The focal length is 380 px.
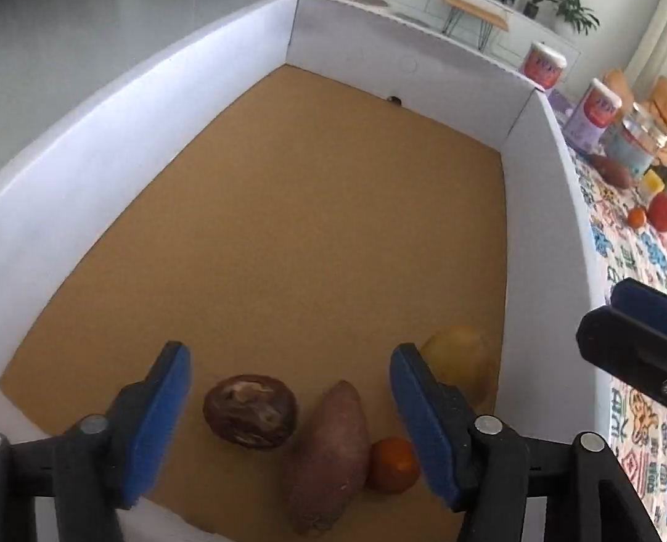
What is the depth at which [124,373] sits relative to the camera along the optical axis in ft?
0.59

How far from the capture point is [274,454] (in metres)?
0.18

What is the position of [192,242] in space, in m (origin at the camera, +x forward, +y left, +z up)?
(0.239, 0.093, 0.018)

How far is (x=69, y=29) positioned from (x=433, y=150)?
7.192ft

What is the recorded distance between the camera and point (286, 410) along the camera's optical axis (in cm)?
15.7

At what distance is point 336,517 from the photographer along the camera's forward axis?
0.487 ft

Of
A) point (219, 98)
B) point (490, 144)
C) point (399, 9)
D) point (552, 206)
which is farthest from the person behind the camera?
point (399, 9)

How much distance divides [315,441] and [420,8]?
9.509 ft

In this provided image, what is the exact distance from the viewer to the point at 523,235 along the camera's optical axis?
0.946ft

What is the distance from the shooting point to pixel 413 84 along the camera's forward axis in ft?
1.26

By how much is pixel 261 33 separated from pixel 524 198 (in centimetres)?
28.9

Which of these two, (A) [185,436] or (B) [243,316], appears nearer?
(A) [185,436]

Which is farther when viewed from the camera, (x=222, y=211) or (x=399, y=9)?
(x=399, y=9)

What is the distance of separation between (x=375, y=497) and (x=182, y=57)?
0.973 feet

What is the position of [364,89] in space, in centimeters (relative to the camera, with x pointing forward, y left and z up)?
(40.3, -3.9, 20.8)

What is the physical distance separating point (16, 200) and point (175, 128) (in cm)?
15.0

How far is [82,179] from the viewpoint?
17.6 cm

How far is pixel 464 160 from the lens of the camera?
0.38 metres

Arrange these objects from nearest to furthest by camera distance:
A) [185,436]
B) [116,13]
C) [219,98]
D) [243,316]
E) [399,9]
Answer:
[185,436], [243,316], [219,98], [116,13], [399,9]

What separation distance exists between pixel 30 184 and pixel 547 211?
330mm

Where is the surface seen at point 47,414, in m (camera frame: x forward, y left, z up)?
(0.153, 0.152, -0.082)

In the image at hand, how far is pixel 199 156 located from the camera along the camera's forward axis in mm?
285

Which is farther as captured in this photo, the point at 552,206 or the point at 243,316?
the point at 552,206
